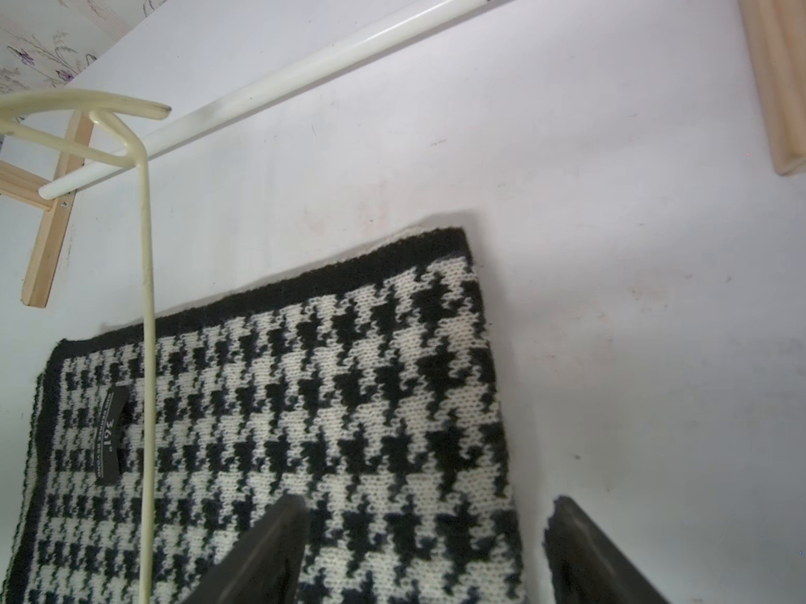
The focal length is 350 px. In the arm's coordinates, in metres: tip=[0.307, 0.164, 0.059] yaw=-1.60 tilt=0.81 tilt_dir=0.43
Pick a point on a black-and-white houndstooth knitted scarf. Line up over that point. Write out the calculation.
Black-and-white houndstooth knitted scarf: at (329, 377)
Where the gripper would land: (463, 488)
Offset right in the image ≈ -0.062 m
Offset up in the image ≈ 0.039 m
Image right, in the arm's axes = (cos(yaw), sin(yaw)) = (cos(-1.60), sin(-1.60)) = (-0.029, -1.000)
Image up, in the arm's axes = (-sin(yaw), cos(yaw)) = (1.000, -0.029)
Move = offset right * image right + offset up * image up = -0.062 * (-0.029, -1.000) + 0.039 * (1.000, -0.029) = (0.041, 0.061) m
New position = tip + move = (0.307, 0.164) + (0.041, 0.061) = (0.348, 0.225) m
Length of the move = sqrt(0.041^2 + 0.061^2) = 0.073 m
Lined up to begin with (within 0.02 m)? 0.073 >= 0.02, so no
